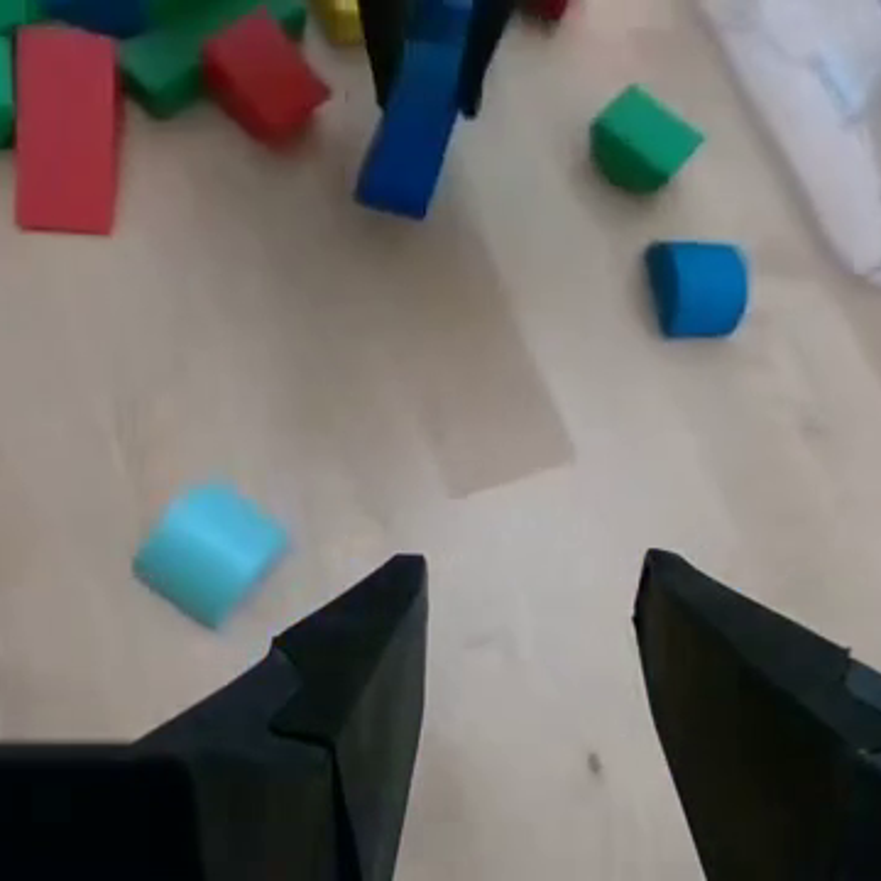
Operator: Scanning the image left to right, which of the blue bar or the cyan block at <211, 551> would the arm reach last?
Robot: The blue bar
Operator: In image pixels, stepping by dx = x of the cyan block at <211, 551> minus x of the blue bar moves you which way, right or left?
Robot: Left
